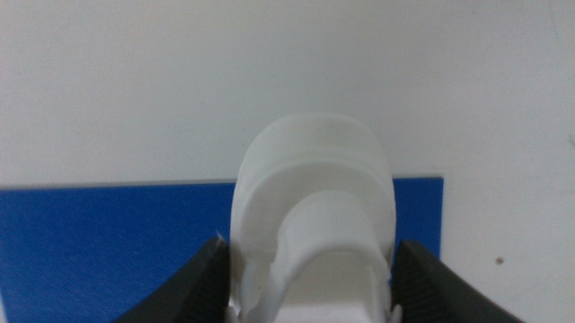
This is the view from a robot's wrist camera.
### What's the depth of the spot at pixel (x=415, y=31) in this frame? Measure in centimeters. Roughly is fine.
16 cm

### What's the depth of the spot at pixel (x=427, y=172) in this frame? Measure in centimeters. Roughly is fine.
17 cm

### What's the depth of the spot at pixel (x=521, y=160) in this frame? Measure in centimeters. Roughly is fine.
17 cm

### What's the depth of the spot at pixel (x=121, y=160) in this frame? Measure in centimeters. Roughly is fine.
17 cm

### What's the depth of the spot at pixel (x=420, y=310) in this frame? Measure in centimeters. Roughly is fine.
10 cm

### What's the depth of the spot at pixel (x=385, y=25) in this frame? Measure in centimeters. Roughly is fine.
16 cm

